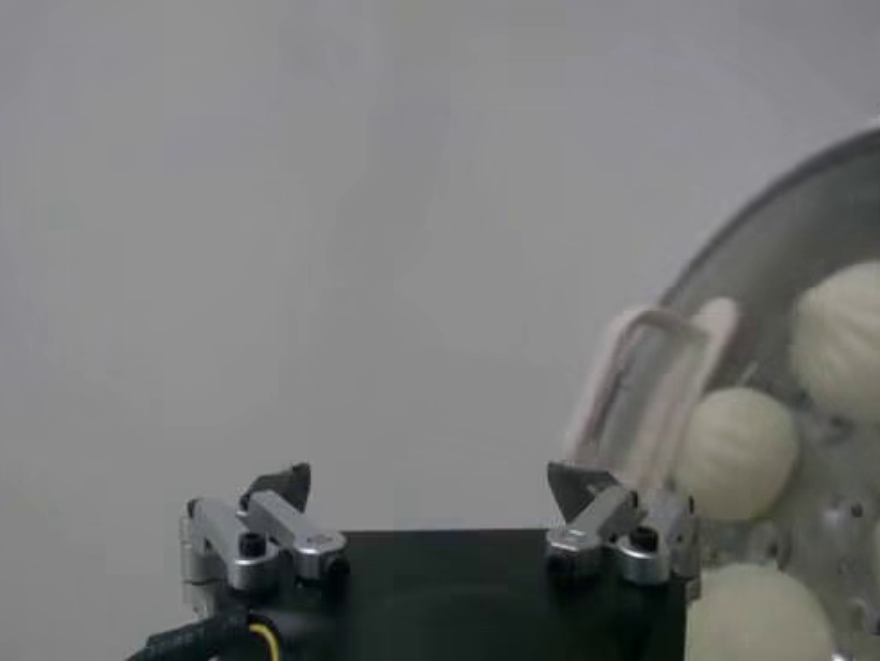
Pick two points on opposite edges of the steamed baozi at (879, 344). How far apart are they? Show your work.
Real span ≈ 7.4 cm
Edges: (879, 261), (879, 421)
Span in the image = 421 - 261 = 160 px
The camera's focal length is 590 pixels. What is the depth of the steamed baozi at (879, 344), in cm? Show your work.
Distance from the camera = focal length * real span / span in the image = 590 * 7.4 / 160 = 27.3 cm
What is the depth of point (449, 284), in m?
0.615
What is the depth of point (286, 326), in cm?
61.6
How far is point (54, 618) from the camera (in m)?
0.620
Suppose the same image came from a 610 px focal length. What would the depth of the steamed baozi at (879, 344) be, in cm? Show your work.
Distance from the camera = focal length * real span / span in the image = 610 * 7.4 / 160 = 28.2 cm
